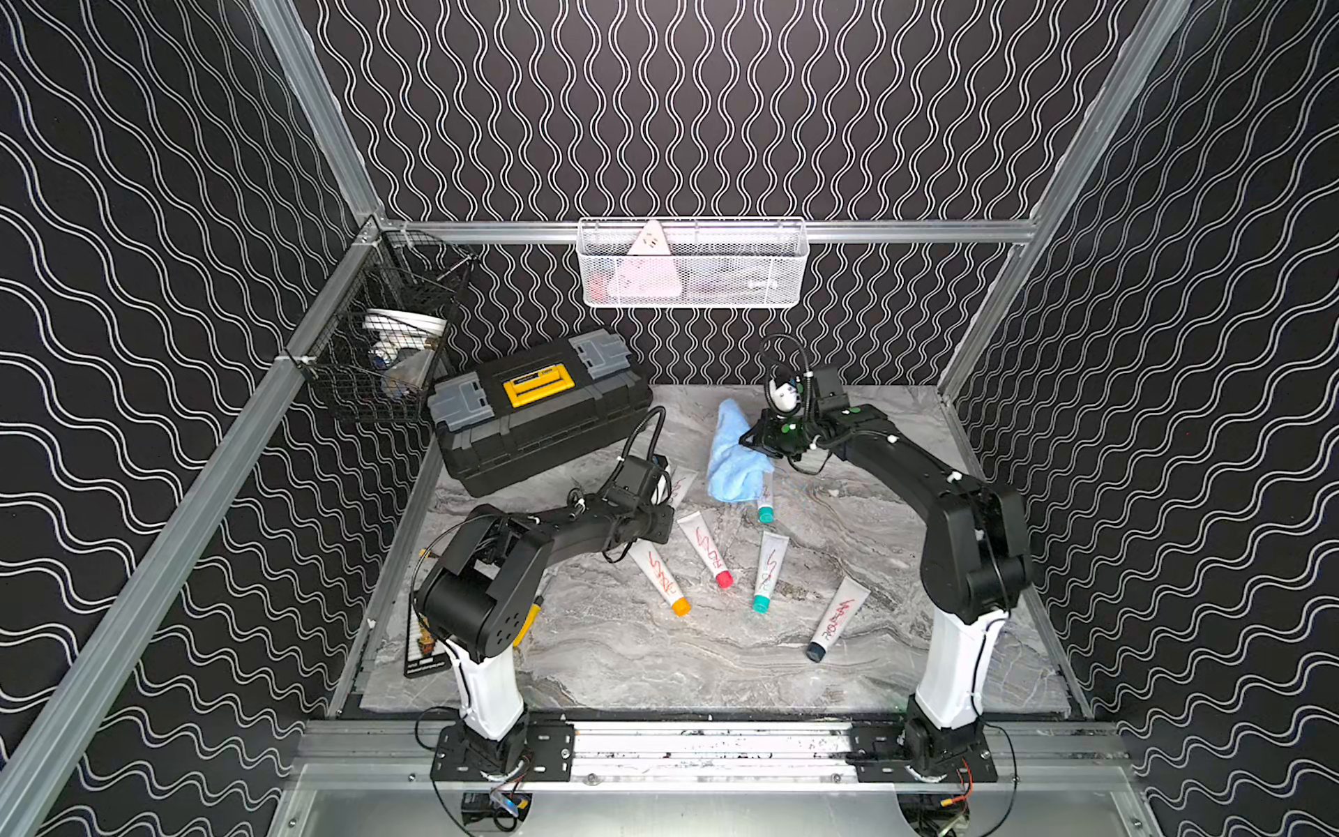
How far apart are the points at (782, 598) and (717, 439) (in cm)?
30.6
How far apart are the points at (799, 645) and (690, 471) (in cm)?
38.5
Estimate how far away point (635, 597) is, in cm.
91.2
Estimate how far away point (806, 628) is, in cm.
87.8
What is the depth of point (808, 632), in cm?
87.4
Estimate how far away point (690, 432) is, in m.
1.153
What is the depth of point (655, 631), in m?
0.875
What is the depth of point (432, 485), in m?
1.088
